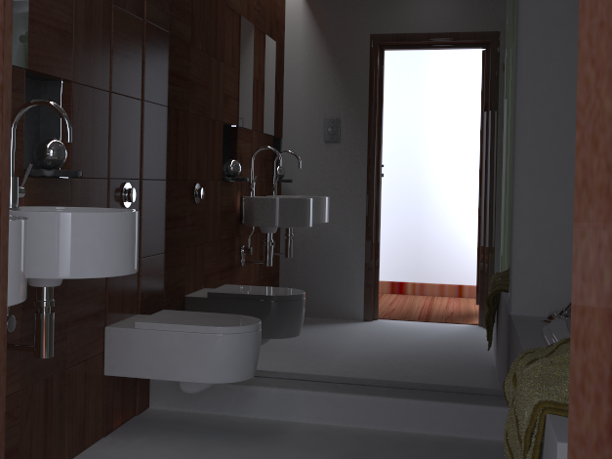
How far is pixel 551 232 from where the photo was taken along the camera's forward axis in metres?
3.48

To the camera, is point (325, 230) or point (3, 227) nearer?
point (3, 227)

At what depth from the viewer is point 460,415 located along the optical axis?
3392 mm

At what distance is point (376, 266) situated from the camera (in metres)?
3.58

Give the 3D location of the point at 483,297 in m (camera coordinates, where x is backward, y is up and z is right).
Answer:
(-3.51, -0.27, 0.70)

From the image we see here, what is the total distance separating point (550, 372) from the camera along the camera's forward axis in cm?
227

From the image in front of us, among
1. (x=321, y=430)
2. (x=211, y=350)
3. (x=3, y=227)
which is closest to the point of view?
(x=3, y=227)

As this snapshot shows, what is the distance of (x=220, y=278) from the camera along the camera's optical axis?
3.70m

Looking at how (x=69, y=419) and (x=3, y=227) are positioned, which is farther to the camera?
(x=69, y=419)

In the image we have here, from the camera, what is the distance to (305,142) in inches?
142

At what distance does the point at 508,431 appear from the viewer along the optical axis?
7.78 feet

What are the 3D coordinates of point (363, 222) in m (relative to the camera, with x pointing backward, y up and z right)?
(-3.58, 0.03, 0.23)

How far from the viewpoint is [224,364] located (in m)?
3.08

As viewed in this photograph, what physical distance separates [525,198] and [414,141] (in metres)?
0.49

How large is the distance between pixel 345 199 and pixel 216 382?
96 cm

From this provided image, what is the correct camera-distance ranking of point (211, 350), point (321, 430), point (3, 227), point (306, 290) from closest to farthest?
point (3, 227), point (211, 350), point (321, 430), point (306, 290)

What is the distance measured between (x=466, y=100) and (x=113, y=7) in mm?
1424

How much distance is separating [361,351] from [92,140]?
142cm

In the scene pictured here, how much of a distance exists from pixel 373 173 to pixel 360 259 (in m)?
0.36

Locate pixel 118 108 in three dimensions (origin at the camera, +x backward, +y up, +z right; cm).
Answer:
(-317, 45, -70)

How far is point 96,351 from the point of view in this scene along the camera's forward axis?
3.07 metres

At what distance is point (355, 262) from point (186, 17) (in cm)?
127

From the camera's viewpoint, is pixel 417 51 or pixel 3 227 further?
pixel 417 51
